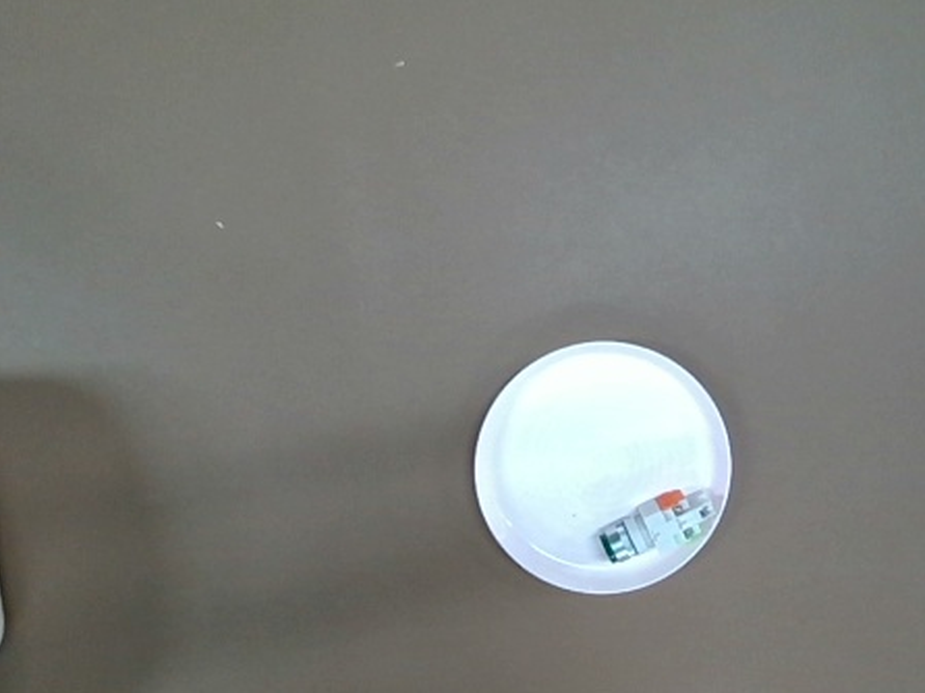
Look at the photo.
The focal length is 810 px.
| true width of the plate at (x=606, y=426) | 18.4 centimetres |
